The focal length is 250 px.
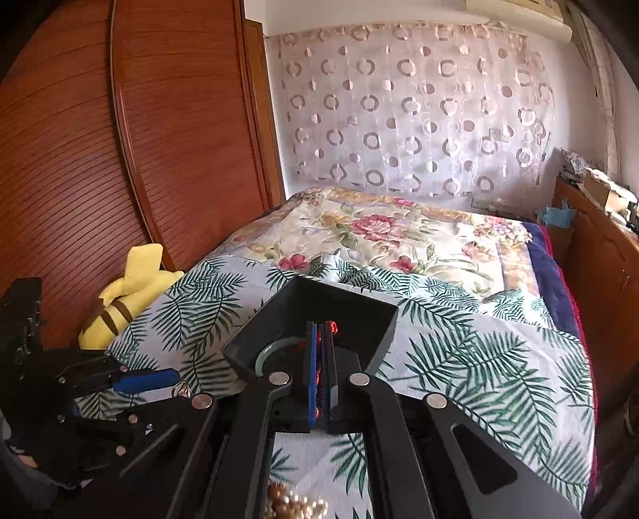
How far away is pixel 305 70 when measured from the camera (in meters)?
1.577

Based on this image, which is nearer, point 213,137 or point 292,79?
point 213,137

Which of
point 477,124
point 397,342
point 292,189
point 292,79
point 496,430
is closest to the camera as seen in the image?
point 496,430

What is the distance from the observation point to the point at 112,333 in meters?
0.429

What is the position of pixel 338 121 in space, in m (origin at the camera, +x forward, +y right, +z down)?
(1.777, 0.162, -1.224)

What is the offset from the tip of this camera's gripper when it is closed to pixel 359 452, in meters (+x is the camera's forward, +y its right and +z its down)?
(0.038, 0.034, 0.123)

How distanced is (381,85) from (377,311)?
75.92 inches

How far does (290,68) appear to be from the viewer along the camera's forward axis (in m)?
1.599

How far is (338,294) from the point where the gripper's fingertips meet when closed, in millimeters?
135

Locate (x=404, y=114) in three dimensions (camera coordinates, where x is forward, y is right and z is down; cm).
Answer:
(151.8, 65.2, -117.9)

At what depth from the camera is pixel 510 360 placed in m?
0.204

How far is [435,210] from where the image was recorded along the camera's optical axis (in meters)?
1.184

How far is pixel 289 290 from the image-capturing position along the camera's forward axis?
0.924 ft

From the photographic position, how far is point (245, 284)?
1.260ft

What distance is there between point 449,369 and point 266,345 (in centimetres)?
20.4

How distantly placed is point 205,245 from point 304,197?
1.991 ft

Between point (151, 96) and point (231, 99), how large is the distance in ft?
1.473

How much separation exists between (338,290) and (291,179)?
223.0cm

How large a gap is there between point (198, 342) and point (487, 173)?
80.70 inches

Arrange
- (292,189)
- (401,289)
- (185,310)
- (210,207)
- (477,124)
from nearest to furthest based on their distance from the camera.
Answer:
(185,310) < (401,289) < (210,207) < (477,124) < (292,189)

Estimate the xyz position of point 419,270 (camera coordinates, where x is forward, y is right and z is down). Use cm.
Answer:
(79.6, 34.5, 0.4)

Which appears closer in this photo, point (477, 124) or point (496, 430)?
point (496, 430)

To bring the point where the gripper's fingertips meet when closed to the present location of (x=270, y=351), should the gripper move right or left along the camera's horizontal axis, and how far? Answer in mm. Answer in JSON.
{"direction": "left", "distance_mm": 55}

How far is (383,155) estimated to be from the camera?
1789 mm

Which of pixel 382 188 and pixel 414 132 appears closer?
pixel 414 132

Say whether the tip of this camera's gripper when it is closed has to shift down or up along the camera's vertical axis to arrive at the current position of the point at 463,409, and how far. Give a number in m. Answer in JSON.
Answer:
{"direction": "down", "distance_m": 0.099}

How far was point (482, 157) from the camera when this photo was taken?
4.640ft
